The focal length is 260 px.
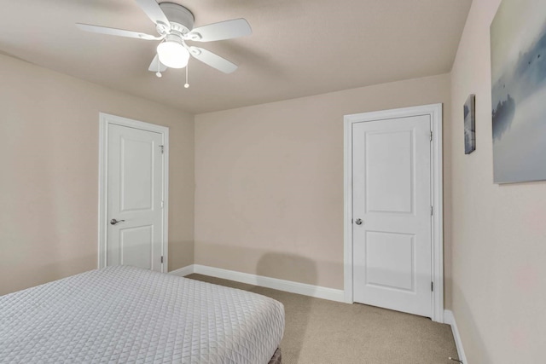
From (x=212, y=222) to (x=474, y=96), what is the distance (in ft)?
10.9

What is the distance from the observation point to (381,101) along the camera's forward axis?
9.25 ft

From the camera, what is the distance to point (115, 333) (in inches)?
47.7

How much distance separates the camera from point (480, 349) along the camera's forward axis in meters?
1.38

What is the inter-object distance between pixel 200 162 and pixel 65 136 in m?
1.70

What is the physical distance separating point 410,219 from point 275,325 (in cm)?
185

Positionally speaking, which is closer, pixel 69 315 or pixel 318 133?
pixel 69 315

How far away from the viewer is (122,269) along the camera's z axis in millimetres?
2080

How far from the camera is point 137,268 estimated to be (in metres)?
2.12

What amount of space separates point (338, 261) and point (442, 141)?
1639mm

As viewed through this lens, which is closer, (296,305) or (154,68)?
(154,68)

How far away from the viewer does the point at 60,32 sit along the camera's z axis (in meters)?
1.87

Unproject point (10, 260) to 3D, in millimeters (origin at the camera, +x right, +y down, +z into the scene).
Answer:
(-2231, 667, 2248)

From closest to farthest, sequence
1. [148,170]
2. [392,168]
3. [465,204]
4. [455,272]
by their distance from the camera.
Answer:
[465,204] < [455,272] < [392,168] < [148,170]

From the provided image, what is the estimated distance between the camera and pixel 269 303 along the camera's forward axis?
1575mm

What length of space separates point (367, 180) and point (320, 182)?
53 cm

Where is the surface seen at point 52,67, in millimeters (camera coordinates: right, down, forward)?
(-2032, -1053, 2436)

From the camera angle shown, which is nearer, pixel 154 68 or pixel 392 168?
pixel 154 68

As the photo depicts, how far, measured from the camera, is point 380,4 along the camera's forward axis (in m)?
1.57

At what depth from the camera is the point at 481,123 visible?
137 cm

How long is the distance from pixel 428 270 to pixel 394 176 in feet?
3.22

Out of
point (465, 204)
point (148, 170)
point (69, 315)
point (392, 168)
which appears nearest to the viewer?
point (69, 315)

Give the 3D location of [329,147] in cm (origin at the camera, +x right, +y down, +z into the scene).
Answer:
(66, -41, 308)
